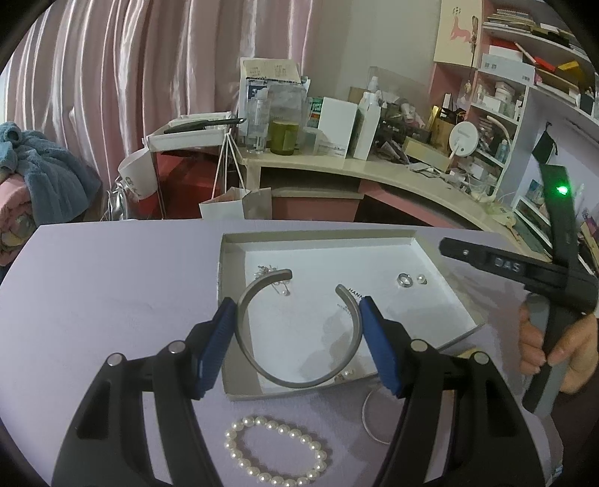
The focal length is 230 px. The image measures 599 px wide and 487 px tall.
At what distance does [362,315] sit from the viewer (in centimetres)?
10.8

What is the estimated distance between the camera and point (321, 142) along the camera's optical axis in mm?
679

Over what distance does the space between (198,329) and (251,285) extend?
51 mm

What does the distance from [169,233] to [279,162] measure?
0.378 meters

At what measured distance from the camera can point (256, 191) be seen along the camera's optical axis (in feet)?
1.931

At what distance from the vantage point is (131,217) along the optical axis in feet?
1.898

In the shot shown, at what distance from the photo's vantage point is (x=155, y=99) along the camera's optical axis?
63.2 centimetres

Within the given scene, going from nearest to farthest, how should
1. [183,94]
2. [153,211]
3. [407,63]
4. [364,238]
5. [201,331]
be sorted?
[201,331], [364,238], [153,211], [183,94], [407,63]

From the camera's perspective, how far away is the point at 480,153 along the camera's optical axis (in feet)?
2.280

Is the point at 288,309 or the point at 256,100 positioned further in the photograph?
the point at 256,100

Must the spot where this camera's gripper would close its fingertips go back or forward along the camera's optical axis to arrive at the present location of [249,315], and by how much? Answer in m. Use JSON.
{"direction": "forward", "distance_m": 0.091}

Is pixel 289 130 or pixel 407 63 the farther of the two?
pixel 407 63

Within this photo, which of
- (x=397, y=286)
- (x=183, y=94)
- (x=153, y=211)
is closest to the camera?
(x=397, y=286)

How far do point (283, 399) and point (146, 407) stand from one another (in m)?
0.122

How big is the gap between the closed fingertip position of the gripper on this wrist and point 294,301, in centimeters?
11.5

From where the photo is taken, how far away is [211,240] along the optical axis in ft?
0.987

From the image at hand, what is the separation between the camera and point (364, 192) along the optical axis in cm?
72.6

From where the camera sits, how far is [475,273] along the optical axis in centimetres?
32.6

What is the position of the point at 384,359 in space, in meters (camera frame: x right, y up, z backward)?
(0.031, -0.042, -0.073)

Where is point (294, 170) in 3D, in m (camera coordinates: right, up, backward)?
(-0.016, 0.243, -0.726)

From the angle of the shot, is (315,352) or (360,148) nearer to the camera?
(315,352)

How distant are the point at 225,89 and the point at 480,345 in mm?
1040

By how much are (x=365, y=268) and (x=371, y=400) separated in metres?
0.172

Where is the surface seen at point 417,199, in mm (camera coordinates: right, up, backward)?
(393, 153, -683)

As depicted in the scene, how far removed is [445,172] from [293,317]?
971 millimetres

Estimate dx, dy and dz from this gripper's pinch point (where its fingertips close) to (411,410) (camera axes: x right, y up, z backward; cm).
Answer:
(3.0, -0.9, 8.7)

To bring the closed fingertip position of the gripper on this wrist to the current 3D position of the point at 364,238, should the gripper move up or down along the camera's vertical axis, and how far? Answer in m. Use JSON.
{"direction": "up", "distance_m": 0.044}
